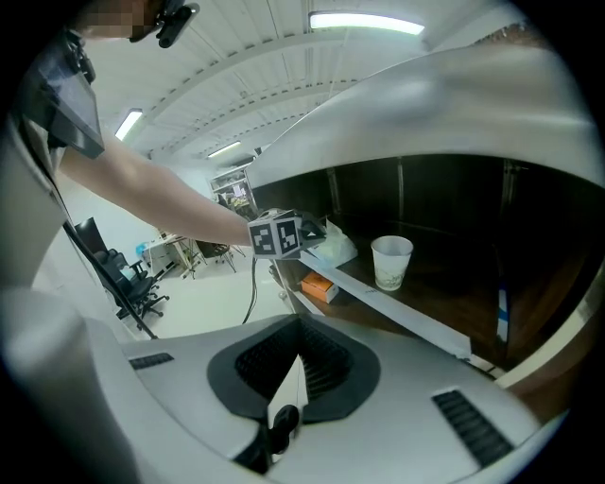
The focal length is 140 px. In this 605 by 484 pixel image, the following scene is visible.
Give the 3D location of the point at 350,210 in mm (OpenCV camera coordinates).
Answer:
(236, -147, 673)

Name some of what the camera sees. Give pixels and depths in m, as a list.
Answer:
- shelf (417, 320): 0.170 m

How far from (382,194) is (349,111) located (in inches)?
18.55

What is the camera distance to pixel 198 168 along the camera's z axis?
10.769 ft

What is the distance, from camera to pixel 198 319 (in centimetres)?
136.3

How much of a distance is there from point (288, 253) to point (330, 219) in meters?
0.485

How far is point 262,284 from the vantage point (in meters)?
1.726

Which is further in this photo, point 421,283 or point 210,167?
point 210,167

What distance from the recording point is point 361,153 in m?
0.126

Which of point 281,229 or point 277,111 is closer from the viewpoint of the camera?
point 281,229

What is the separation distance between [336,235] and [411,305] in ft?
0.756

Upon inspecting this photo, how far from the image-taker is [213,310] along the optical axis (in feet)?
4.852

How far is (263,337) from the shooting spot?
0.238ft

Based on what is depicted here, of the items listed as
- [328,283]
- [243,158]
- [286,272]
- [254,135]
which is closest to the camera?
[328,283]

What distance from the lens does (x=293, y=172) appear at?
0.778 feet

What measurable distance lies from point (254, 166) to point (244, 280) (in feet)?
6.007

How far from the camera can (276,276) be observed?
822 millimetres

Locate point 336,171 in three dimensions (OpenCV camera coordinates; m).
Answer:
(0.165, -0.336, 0.647)
